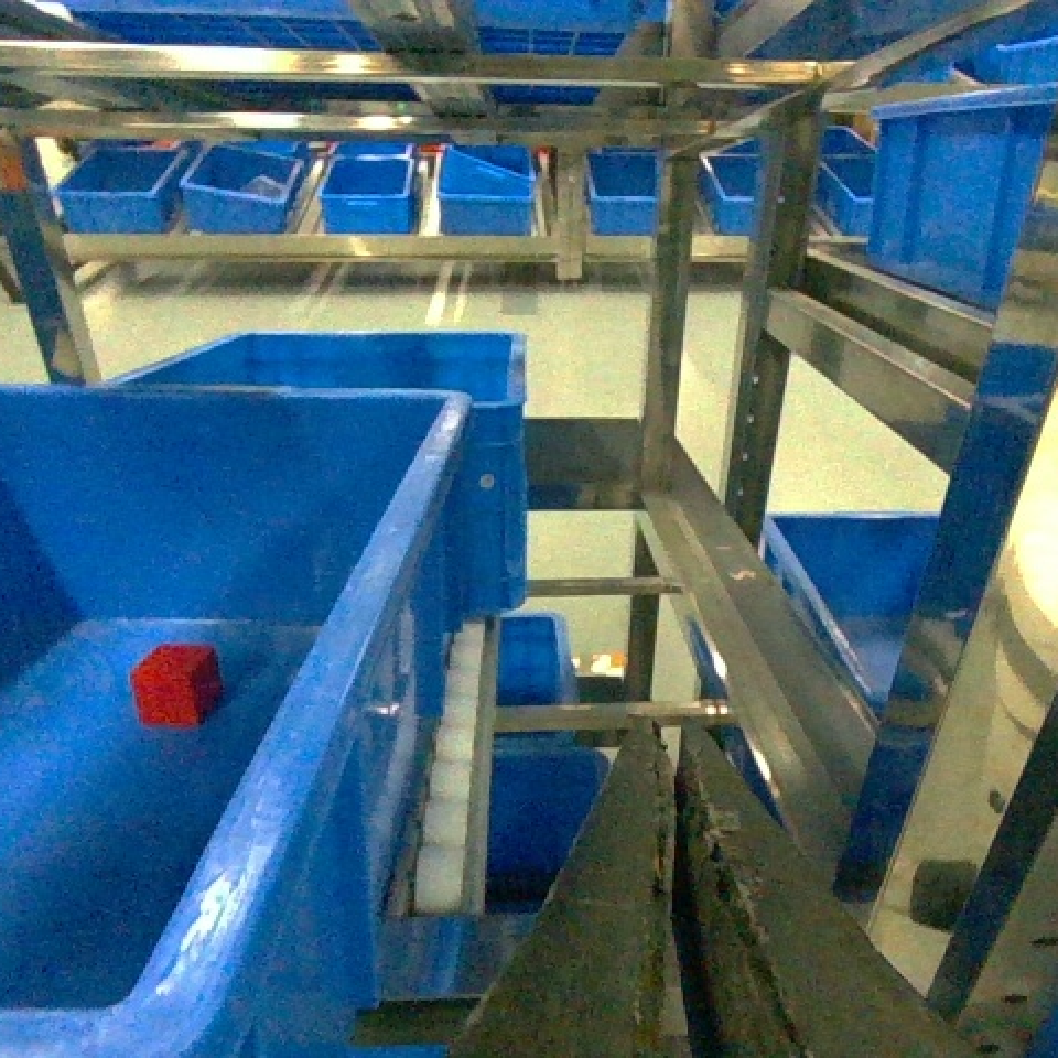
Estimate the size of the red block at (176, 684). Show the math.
Real size ≈ 4.8 cm
Opposite edges: (176, 644), (176, 726)
Size in the image = 726 - 644 = 82 px
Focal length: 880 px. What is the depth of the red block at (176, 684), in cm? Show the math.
Distance from the camera = focal length × real size / size in the image = 880 × 4.8 / 82 = 51.5 cm
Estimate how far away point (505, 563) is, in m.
0.655
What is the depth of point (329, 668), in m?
0.261
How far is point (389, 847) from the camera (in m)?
0.385
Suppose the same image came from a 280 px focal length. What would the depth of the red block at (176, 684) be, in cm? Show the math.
Distance from the camera = focal length × real size / size in the image = 280 × 4.8 / 82 = 16.4 cm
